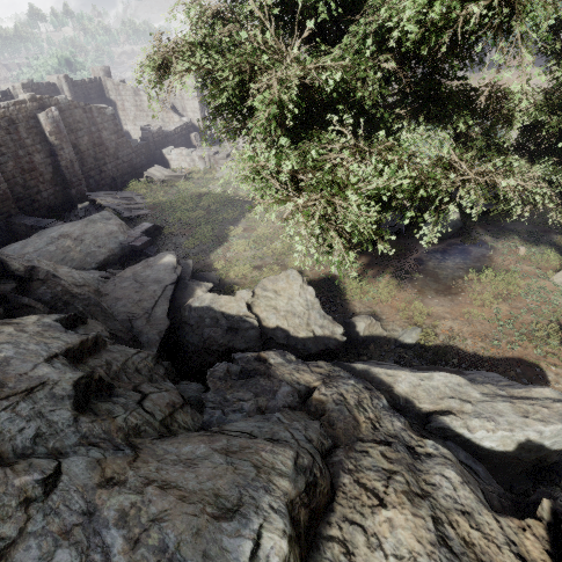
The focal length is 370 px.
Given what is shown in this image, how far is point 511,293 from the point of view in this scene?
12840 millimetres

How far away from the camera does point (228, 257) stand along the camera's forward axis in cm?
1809

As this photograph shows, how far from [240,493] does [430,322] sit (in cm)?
1039

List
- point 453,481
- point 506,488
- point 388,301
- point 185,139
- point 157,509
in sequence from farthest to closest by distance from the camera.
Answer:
point 185,139
point 388,301
point 506,488
point 453,481
point 157,509

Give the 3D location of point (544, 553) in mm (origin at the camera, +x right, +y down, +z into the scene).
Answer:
(3045, 3138, 4335)

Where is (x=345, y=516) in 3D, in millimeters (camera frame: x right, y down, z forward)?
(715, 2560, 4141)

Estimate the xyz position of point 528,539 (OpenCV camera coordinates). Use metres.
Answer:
(2.94, 3.05, 4.44)

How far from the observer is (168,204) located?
25120 millimetres

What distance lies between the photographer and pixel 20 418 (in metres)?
4.28

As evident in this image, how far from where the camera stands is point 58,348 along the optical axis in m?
5.82

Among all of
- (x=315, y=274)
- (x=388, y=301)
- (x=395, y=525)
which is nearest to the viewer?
(x=395, y=525)

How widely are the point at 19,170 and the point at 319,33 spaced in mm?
21128

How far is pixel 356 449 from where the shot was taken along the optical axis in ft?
16.9

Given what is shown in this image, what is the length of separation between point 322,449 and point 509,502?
3.25 meters

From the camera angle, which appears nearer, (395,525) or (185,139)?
(395,525)

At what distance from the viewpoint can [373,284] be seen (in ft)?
48.0

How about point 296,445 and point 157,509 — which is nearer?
point 157,509

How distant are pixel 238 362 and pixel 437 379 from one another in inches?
157

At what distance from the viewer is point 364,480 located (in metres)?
4.62

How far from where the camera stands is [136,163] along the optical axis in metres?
31.5

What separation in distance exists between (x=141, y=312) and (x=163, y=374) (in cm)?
593

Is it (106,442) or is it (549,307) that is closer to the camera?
(106,442)

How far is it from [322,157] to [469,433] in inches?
229
